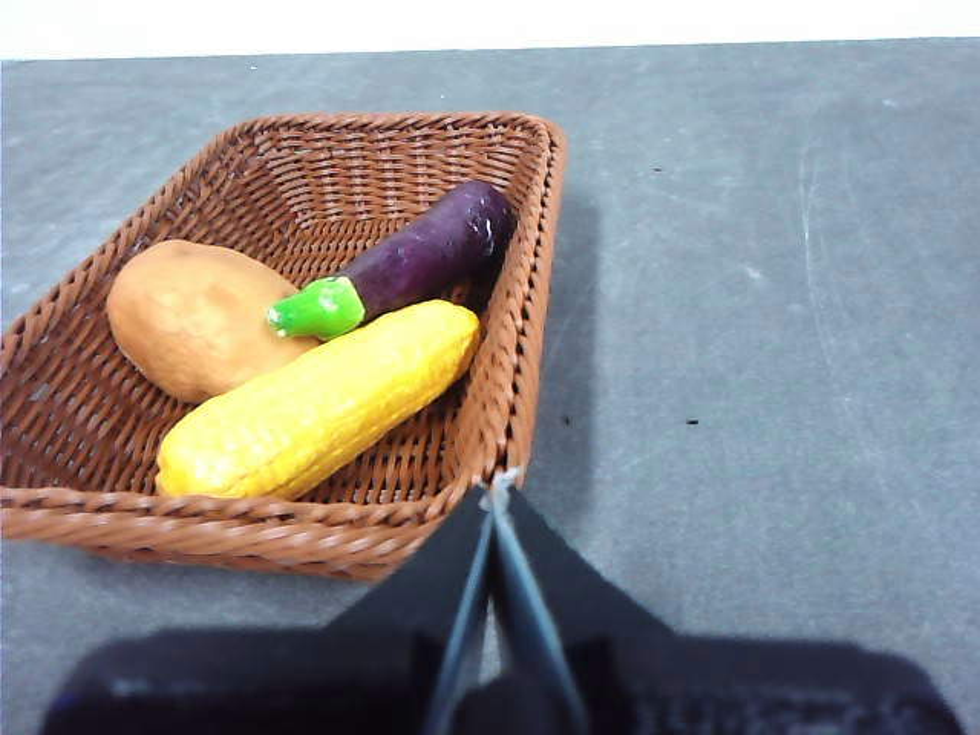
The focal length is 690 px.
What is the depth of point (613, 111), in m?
0.541
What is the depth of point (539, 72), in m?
0.616
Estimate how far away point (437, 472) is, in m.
0.260
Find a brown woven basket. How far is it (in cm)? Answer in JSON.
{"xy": [297, 192], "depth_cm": 40.0}
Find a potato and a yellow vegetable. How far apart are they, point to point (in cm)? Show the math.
Potato: pixel (189, 305), depth ≈ 24.7 cm
Yellow vegetable: pixel (270, 437), depth ≈ 21.9 cm
Gap across the image ≈ 5.8 cm
Depth gap = 24.7 - 21.9 = 2.8 cm
Total distance = √(gap across the image² + depth gap²) = √(5.8² + 2.8²) = 6.4 cm
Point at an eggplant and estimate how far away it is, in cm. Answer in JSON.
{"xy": [464, 230], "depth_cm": 31.2}
